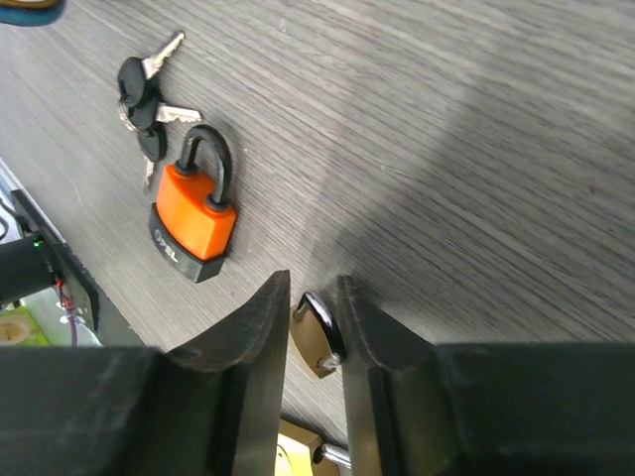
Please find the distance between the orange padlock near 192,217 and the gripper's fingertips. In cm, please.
6.4 cm
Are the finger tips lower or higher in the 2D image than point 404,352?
Higher
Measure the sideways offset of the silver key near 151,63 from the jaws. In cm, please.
Left 7.5 cm
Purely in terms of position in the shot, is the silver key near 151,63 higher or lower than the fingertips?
Higher
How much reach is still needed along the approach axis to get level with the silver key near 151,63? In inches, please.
3.7 in
